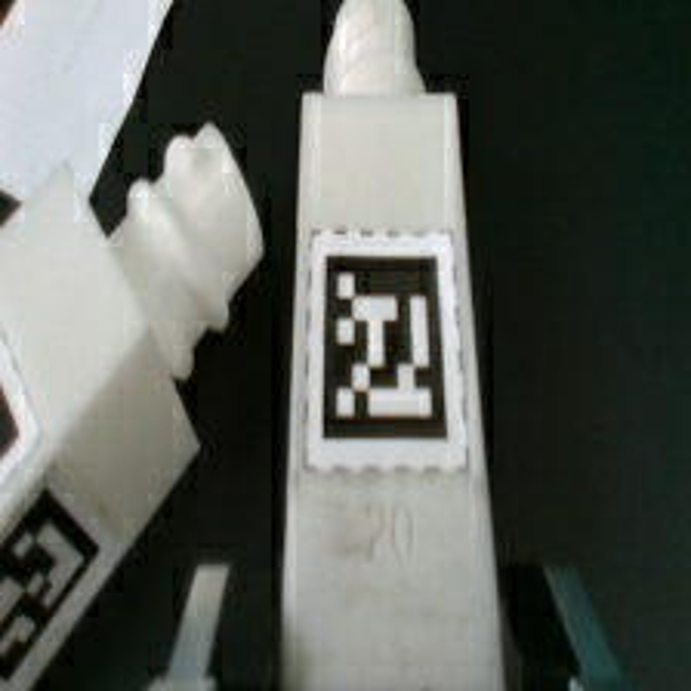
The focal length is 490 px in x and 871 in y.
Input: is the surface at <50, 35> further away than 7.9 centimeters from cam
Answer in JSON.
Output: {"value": true}
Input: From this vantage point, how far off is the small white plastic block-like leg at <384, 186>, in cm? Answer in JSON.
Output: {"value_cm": 7.7}
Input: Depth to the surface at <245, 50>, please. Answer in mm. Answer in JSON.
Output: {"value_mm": 144}
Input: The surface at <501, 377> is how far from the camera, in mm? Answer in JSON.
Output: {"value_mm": 112}
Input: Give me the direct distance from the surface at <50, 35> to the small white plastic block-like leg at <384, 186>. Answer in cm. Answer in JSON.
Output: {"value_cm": 12.6}
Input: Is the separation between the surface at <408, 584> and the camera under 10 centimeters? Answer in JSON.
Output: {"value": true}
